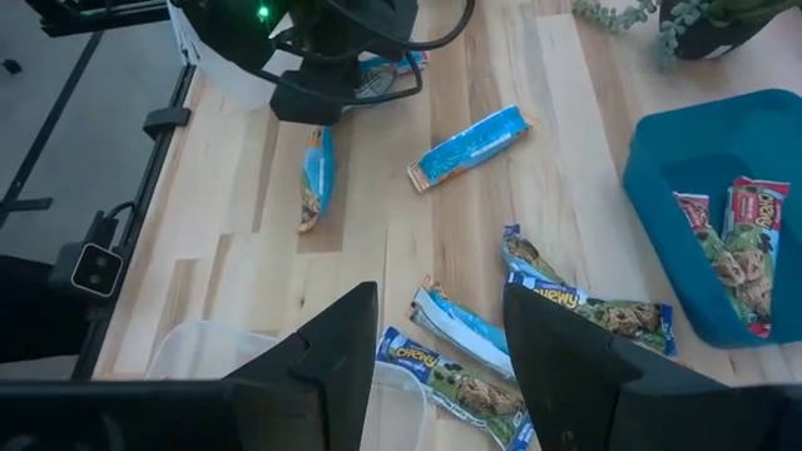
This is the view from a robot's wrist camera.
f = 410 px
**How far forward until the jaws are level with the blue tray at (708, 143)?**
Around 26.7 centimetres.

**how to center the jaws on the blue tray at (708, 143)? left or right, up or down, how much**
Right 26.1 centimetres / up 0.1 centimetres.

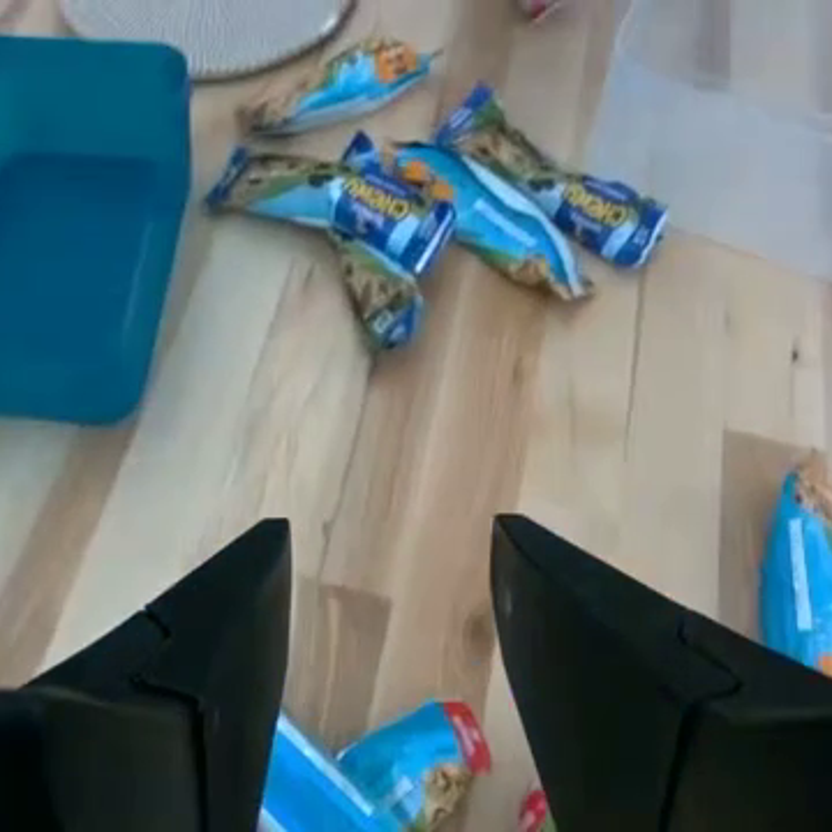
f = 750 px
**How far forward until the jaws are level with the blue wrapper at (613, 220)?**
Around 29.5 centimetres.

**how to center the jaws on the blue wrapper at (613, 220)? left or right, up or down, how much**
Right 13.3 centimetres / up 2.3 centimetres.

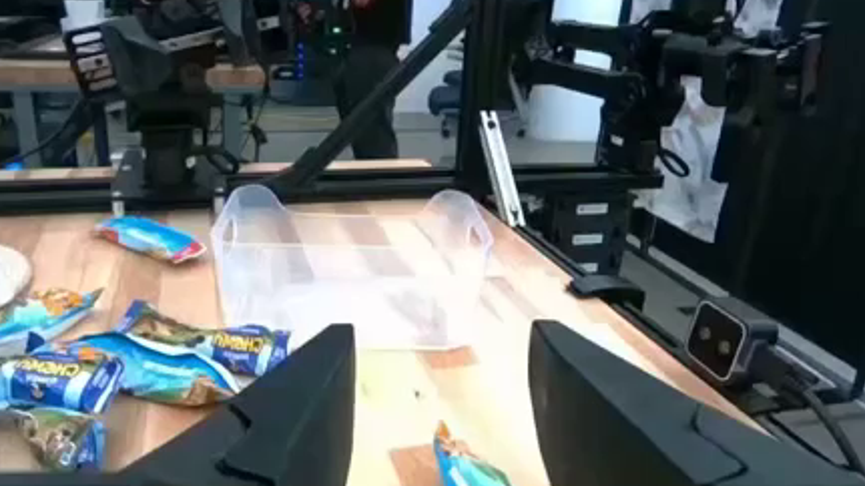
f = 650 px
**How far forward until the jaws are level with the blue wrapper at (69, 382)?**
Around 21.1 centimetres.

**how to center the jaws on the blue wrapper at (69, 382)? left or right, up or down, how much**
Left 18.7 centimetres / down 13.9 centimetres.

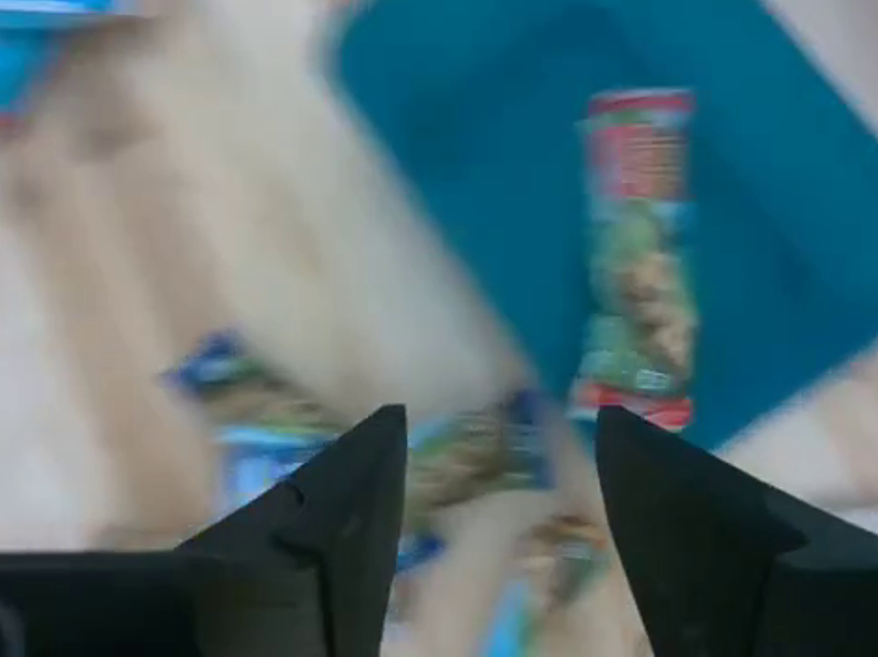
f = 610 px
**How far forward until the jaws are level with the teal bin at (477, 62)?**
Around 18.1 centimetres.

